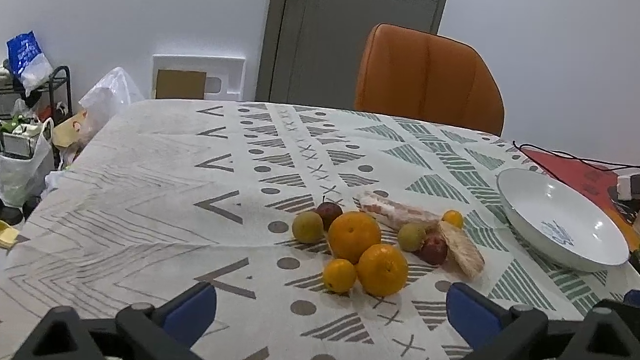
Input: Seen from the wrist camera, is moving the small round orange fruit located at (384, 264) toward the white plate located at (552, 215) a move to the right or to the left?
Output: right
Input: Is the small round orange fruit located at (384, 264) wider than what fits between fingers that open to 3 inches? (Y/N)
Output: N
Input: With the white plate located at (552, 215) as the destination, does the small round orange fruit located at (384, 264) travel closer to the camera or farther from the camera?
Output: farther
